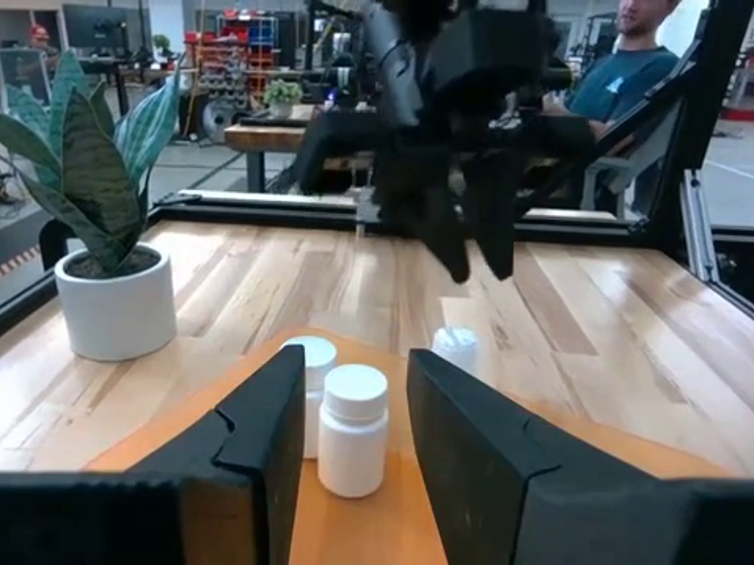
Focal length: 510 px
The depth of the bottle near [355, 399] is 0.277 metres.
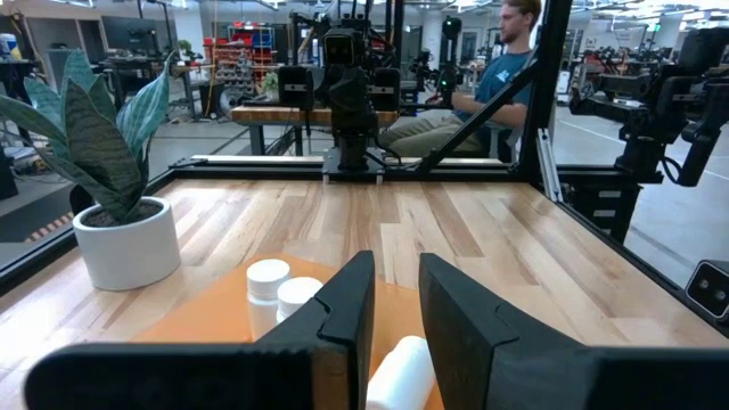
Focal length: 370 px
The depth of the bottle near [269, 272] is 0.310 metres.
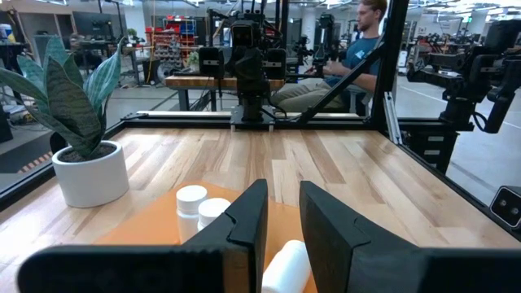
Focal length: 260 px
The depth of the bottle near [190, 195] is 0.310 metres.
